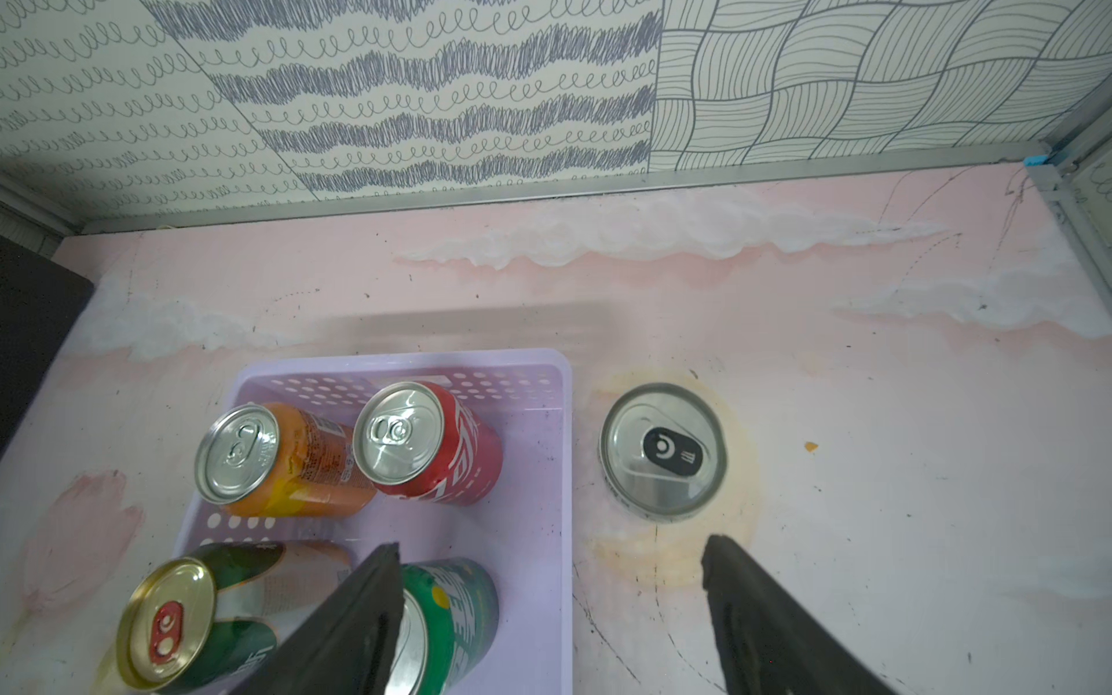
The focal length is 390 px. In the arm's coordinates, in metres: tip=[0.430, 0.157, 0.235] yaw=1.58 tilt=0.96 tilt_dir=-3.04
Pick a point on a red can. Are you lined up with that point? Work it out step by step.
Red can: at (426, 450)
Where the gripper would land if it went straight down: (592, 562)
Gap right in the picture ~ -0.085 m
Gap up in the picture ~ 0.051 m
Picture right, in the arm's axes = (cos(yaw), sin(yaw)) = (cos(1.58), sin(1.58)) = (-0.009, 1.000)
Picture up, in the arm's axes = (-sin(yaw), cos(yaw)) = (-1.000, -0.009)
Move = gap right * picture right + gap up * picture up = -0.085 * (-0.009, 1.000) + 0.051 * (-1.000, -0.009) = (-0.050, -0.085) m
New position = tip + move = (0.430, 0.157) + (-0.050, -0.085) = (0.380, 0.072) m
Distance to move = sqrt((-0.050)**2 + (-0.085)**2) = 0.099 m
Lined up (within 0.02 m)? 0.099 >= 0.02, so no
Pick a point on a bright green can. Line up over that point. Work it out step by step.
Bright green can: at (449, 614)
Where the gripper would land if it went straight down: (592, 562)
Gap right in the picture ~ -0.069 m
Gap up in the picture ~ -0.021 m
Picture right, in the arm's axes = (cos(yaw), sin(yaw)) = (cos(1.58), sin(1.58)) = (-0.009, 1.000)
Picture up, in the arm's axes = (-sin(yaw), cos(yaw)) = (-1.000, -0.009)
Move = gap right * picture right + gap up * picture up = -0.069 * (-0.009, 1.000) + (-0.021) * (-1.000, -0.009) = (0.022, -0.069) m
New position = tip + move = (0.430, 0.157) + (0.022, -0.069) = (0.452, 0.088) m
Distance to move = sqrt(0.022**2 + (-0.069)**2) = 0.072 m
Lined up already (within 0.02 m)? 0.072 >= 0.02, so no
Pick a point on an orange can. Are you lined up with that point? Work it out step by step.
Orange can: at (275, 459)
Where the gripper would land if it went straight down: (592, 562)
Gap right in the picture ~ -0.177 m
Gap up in the picture ~ 0.049 m
Picture right, in the arm's axes = (cos(yaw), sin(yaw)) = (cos(1.58), sin(1.58)) = (-0.009, 1.000)
Picture up, in the arm's axes = (-sin(yaw), cos(yaw)) = (-1.000, -0.009)
Move = gap right * picture right + gap up * picture up = -0.177 * (-0.009, 1.000) + 0.049 * (-1.000, -0.009) = (-0.047, -0.177) m
New position = tip + move = (0.430, 0.157) + (-0.047, -0.177) = (0.383, -0.020) m
Distance to move = sqrt((-0.047)**2 + (-0.177)**2) = 0.183 m
Lined up (within 0.02 m)? 0.183 >= 0.02, so no
